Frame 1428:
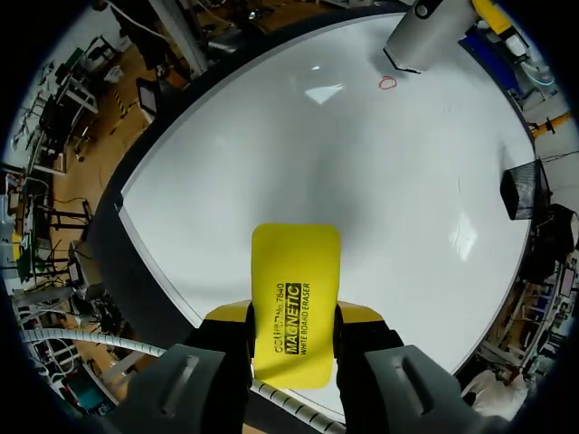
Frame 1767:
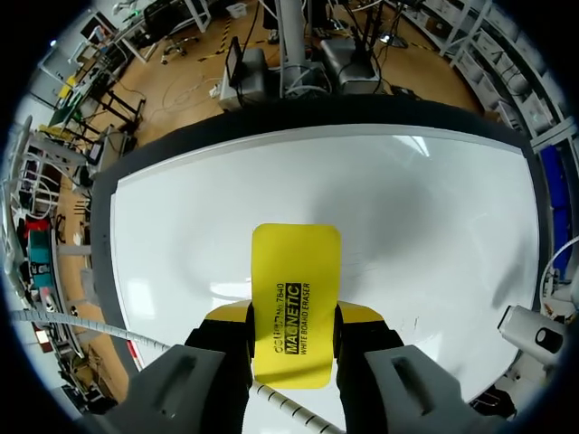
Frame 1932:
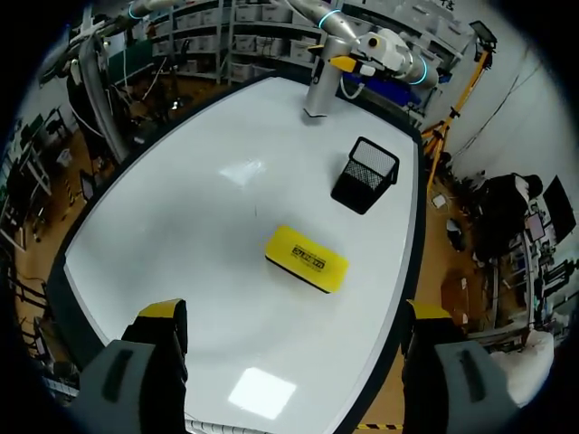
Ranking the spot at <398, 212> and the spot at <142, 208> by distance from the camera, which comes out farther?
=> spot at <398, 212>
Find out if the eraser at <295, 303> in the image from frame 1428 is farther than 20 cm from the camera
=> no
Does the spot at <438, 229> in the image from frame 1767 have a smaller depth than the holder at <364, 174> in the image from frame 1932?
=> yes
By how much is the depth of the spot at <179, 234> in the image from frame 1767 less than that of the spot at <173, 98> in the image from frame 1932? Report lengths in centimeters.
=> 136.1
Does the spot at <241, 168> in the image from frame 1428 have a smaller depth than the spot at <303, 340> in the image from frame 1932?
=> yes
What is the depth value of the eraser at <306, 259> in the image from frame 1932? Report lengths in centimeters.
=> 24.3
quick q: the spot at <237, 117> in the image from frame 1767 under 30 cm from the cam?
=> yes
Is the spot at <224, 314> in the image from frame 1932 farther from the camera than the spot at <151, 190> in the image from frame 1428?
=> yes
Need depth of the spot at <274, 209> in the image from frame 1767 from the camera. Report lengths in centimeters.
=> 19.6
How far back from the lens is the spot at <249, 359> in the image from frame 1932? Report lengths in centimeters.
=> 19.1
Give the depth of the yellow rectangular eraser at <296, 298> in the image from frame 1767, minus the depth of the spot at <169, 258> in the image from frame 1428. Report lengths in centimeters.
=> -8.8
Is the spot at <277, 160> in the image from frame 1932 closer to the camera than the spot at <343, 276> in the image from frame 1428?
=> no
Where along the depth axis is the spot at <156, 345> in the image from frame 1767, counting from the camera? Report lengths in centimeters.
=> 19.4
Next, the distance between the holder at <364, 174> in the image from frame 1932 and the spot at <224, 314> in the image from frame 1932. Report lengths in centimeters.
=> 27.1
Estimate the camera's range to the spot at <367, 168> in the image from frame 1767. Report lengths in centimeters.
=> 19.2
